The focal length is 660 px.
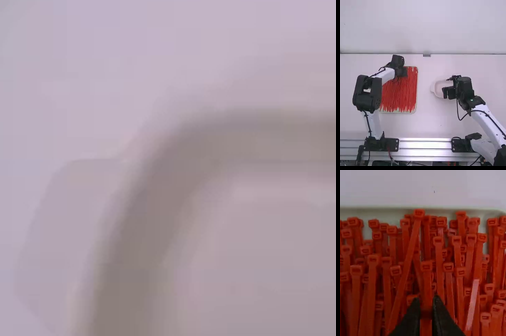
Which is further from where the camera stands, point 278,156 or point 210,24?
point 210,24

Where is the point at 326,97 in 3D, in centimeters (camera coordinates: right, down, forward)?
(6.8, -3.0, 27.8)

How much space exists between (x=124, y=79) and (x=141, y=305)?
4.27 inches

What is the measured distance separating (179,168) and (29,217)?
0.076 metres

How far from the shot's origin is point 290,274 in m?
0.249

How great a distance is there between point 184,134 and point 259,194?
0.140 ft

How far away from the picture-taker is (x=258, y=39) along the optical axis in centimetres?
29.8

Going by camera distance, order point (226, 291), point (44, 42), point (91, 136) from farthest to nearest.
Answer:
point (44, 42)
point (91, 136)
point (226, 291)

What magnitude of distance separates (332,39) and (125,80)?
0.094 metres

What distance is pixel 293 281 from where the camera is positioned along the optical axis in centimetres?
24.7

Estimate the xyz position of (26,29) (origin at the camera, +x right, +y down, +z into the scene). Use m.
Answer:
(-0.067, -0.066, 0.332)

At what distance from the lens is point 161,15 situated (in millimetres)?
316

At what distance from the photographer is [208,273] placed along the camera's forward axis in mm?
257

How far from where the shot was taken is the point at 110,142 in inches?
11.61

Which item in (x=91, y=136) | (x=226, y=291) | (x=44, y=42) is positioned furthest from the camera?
(x=44, y=42)

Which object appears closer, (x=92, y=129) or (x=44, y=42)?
(x=92, y=129)

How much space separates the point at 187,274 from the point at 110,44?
120 millimetres

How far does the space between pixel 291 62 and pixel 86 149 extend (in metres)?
0.098

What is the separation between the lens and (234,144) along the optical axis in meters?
0.254

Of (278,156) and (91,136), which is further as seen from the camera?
(91,136)

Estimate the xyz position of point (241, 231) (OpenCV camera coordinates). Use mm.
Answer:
(30, 25, 261)

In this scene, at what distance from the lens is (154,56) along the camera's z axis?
1.010 feet

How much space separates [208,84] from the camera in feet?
0.968
